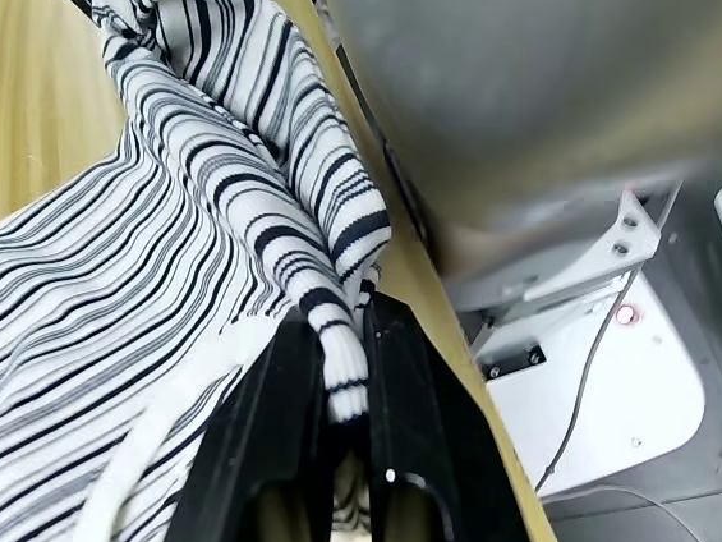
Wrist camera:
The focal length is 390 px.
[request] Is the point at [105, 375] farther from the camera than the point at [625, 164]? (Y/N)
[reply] Y
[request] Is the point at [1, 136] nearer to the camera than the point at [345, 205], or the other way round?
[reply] the point at [345, 205]
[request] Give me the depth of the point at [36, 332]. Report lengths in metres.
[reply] 0.170 meters
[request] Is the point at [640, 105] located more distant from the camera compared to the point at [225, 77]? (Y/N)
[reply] N
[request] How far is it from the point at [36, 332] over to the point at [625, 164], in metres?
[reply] 0.232 meters
